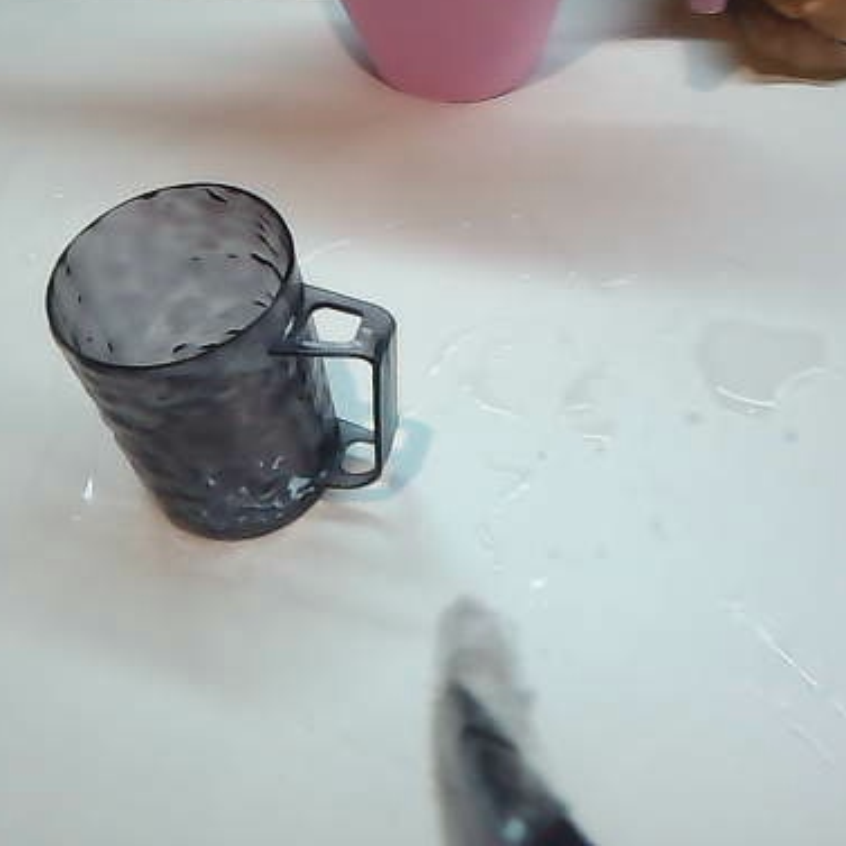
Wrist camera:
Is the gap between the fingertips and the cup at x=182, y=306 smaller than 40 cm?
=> Yes.
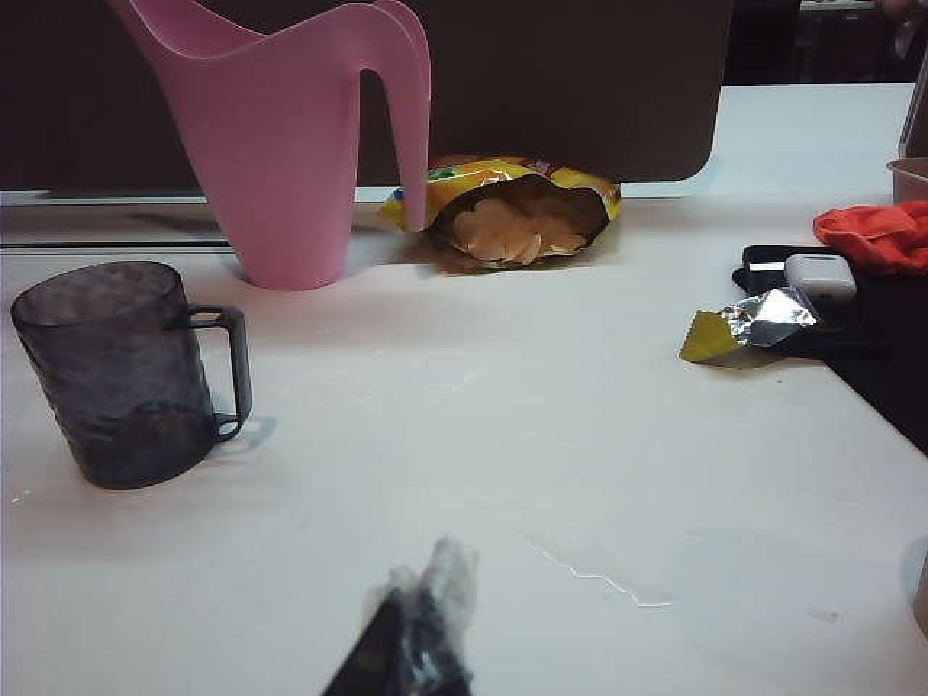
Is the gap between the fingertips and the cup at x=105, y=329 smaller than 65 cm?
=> Yes.
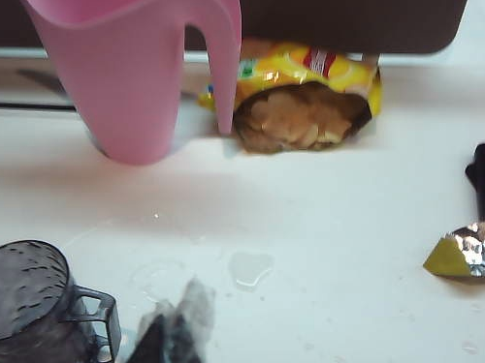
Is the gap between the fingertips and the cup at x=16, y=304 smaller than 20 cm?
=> No.
